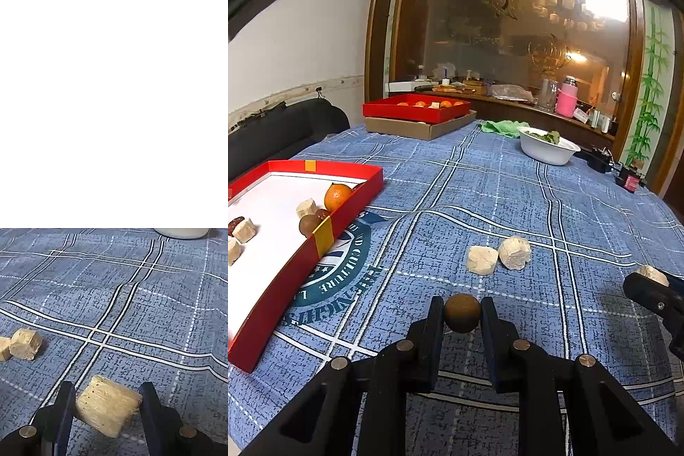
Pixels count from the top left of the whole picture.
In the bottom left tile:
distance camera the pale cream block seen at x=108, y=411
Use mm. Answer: around 101 mm
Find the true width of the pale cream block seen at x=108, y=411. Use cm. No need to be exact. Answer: around 3 cm
